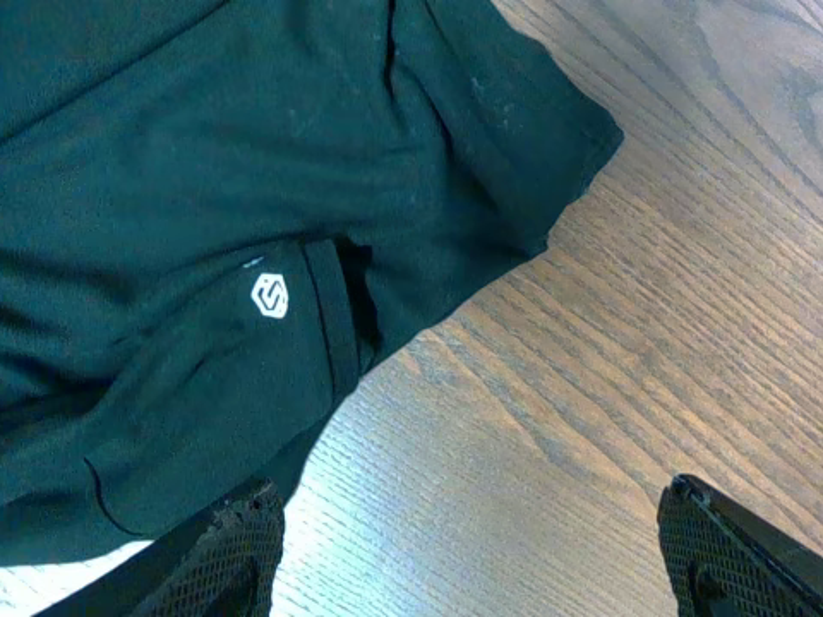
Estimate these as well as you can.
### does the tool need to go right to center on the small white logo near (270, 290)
No.

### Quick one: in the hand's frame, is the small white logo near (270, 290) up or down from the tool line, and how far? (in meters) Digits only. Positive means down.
0.024

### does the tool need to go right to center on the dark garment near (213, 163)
No.

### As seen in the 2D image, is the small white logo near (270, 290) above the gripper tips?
Yes.

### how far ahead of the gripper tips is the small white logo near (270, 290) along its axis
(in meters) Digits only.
0.143

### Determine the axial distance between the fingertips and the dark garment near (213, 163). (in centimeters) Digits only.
19.5

